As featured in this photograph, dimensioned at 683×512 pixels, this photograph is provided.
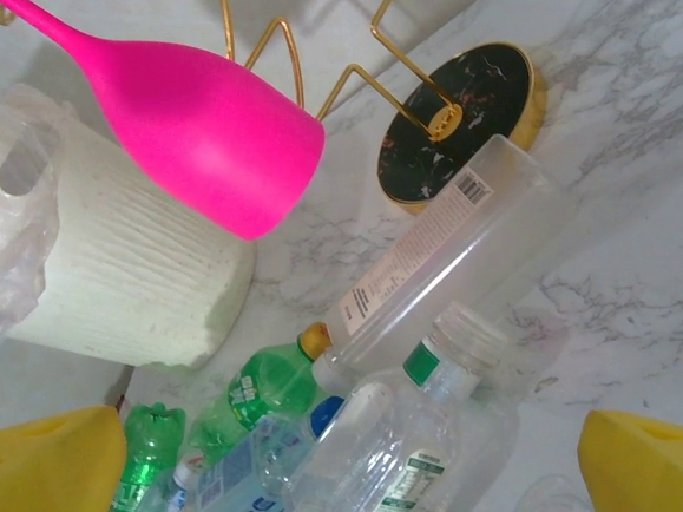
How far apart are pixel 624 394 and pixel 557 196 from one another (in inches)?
4.24

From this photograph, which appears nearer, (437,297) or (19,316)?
(437,297)

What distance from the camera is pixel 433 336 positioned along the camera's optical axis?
25.9 cm

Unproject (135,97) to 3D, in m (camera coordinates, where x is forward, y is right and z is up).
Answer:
(0.210, -0.094, 0.072)

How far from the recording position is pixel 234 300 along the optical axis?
0.550 m

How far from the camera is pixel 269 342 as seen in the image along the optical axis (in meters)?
0.479

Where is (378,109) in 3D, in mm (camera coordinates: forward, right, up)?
(517, 41, 164)

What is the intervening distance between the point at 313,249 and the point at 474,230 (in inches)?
10.06

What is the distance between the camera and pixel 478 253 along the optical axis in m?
0.268

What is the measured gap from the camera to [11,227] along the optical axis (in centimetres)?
40.4

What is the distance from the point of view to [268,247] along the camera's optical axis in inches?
22.68

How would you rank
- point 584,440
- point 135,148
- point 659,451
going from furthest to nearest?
point 135,148, point 584,440, point 659,451

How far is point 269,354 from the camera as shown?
1.218 feet

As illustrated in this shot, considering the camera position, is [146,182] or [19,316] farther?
[146,182]

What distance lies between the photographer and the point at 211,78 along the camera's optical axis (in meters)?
0.217

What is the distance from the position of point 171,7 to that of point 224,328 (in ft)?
1.199

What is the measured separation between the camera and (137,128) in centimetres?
21.6

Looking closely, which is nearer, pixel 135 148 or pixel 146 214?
pixel 135 148

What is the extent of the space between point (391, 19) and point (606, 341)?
41.2 centimetres

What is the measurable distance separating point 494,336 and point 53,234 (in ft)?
1.289

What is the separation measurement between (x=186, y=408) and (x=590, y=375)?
46.4cm

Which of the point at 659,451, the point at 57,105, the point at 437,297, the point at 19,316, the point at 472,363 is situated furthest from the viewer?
the point at 57,105

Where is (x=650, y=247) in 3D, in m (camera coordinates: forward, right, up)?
(0.237, 0.161, 0.005)
